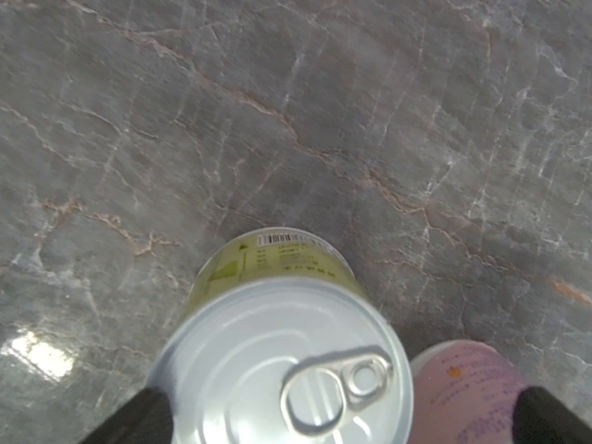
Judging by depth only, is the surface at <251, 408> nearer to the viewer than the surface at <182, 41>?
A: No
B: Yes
B
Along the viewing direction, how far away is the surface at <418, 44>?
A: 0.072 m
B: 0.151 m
B
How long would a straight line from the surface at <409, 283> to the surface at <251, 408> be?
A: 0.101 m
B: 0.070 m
A
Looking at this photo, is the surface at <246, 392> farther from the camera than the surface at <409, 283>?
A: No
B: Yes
A
